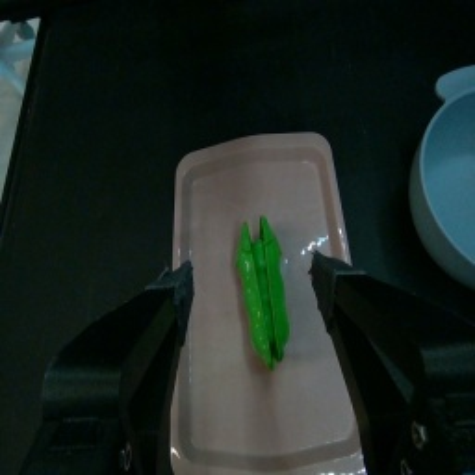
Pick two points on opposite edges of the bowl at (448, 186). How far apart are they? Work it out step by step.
Physical span ~ 16.6 cm
Edges: (441, 77), (441, 268)
Span in pixels = 268 - 77 = 191 px
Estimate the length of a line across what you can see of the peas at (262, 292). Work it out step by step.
Physical span ~ 3.1 cm
Edges: (244, 294), (285, 290)
Span in pixels = sqrt((285 - 244)**2 + (294 - 290)**2) = 41 px
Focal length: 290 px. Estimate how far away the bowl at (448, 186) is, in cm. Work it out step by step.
Depth = focal length * physical span / span in pixels = 290 * 16.6 / 191 = 25.2 cm
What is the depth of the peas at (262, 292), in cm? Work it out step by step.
Depth = focal length * physical span / span in pixels = 290 * 3.1 / 41 = 21.9 cm
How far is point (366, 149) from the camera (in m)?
0.271
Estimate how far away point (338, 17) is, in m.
0.332
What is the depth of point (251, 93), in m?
0.307
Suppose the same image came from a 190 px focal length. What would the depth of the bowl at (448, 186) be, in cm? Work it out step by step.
Depth = focal length * physical span / span in pixels = 190 * 16.6 / 191 = 16.5 cm
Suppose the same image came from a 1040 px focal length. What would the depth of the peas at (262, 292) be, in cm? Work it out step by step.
Depth = focal length * physical span / span in pixels = 1040 * 3.1 / 41 = 78.6 cm
